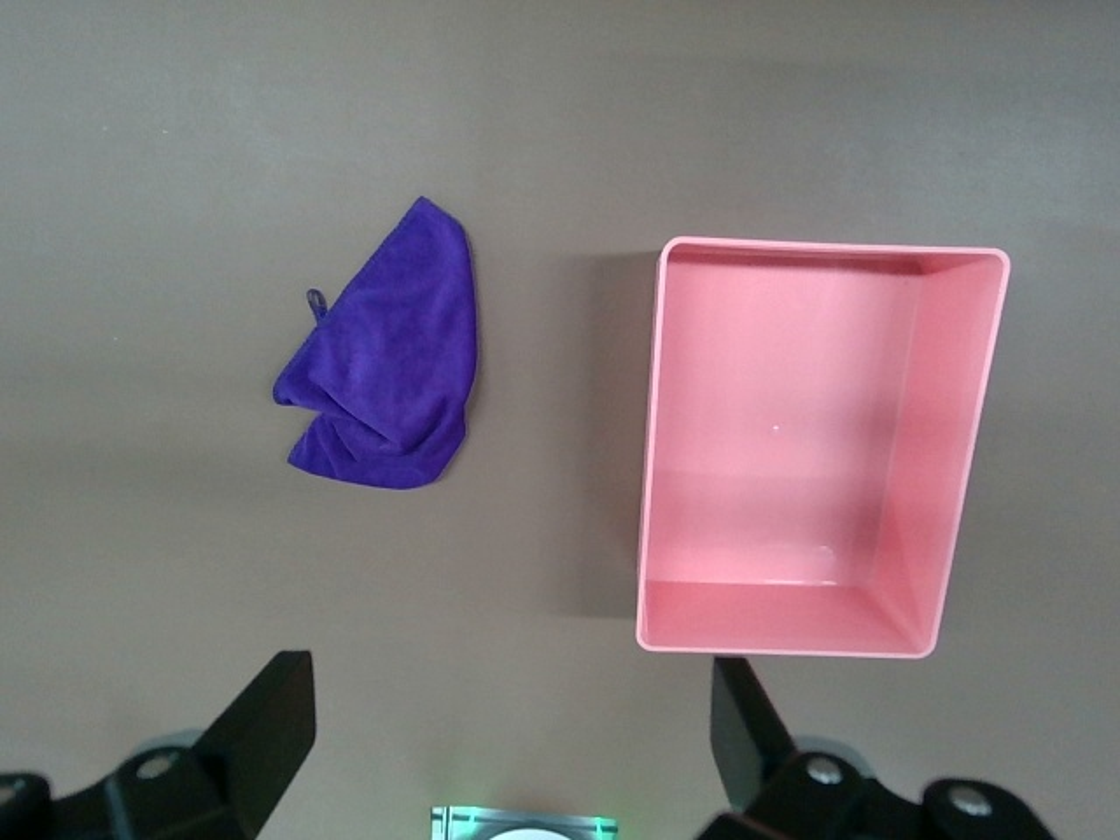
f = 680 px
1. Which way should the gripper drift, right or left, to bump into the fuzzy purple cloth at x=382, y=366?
left
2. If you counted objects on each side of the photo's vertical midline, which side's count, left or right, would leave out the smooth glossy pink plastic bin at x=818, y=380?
left
